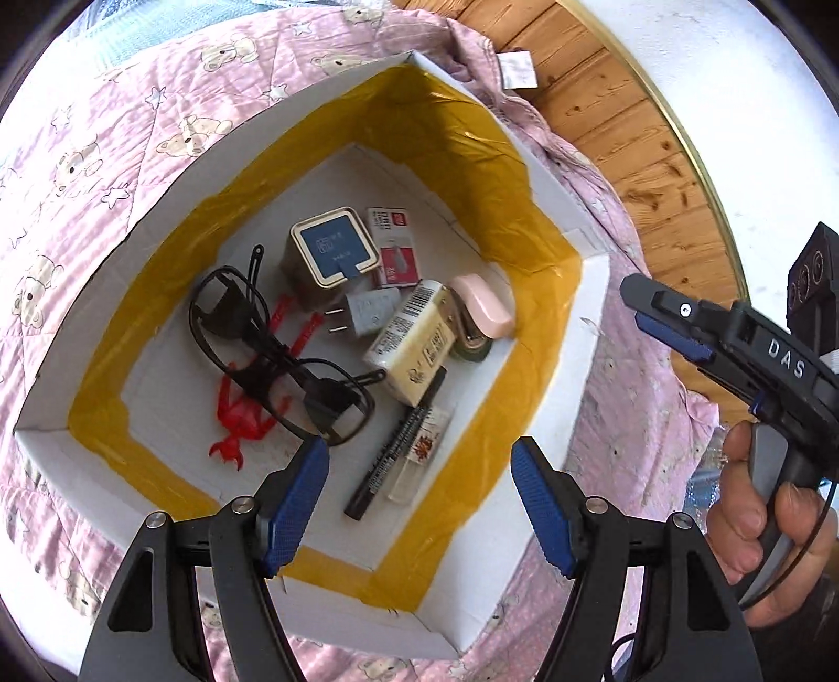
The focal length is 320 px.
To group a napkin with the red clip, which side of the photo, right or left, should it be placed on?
left
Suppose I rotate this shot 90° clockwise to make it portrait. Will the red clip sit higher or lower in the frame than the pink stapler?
higher
